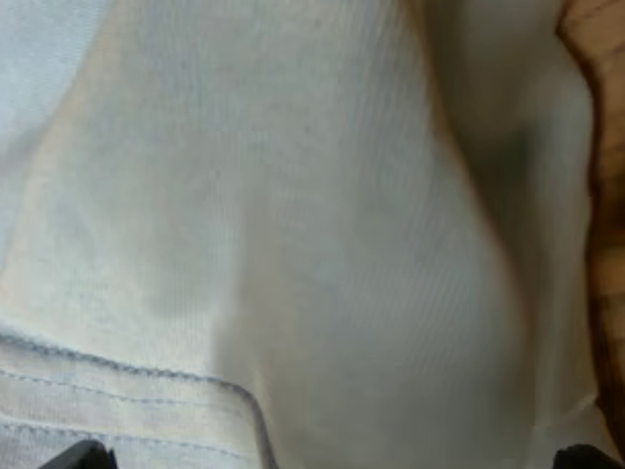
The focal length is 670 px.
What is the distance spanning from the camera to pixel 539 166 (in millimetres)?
115

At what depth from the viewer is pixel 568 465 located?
0.287 feet

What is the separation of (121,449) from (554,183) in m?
0.12

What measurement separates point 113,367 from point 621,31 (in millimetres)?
123

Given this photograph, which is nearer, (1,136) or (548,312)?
(548,312)

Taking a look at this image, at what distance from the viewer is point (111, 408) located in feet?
0.51

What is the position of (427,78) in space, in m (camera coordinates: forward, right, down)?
(0.100, 0.017, -0.024)

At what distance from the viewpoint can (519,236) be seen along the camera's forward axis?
0.382 ft

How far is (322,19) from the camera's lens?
0.10 metres

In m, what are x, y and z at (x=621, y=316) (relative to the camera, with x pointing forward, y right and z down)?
(0.123, 0.058, 0.015)

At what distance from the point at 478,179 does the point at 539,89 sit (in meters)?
0.02

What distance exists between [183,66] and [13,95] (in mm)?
66

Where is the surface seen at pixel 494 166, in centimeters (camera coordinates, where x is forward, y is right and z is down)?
(11.5, 3.2, -1.2)

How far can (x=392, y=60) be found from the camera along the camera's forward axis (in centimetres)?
9.8

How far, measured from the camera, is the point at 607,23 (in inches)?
4.25

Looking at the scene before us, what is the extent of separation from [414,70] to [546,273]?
0.149 feet

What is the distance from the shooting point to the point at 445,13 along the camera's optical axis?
0.347ft

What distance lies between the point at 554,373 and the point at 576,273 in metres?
0.02

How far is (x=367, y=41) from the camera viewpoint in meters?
0.10
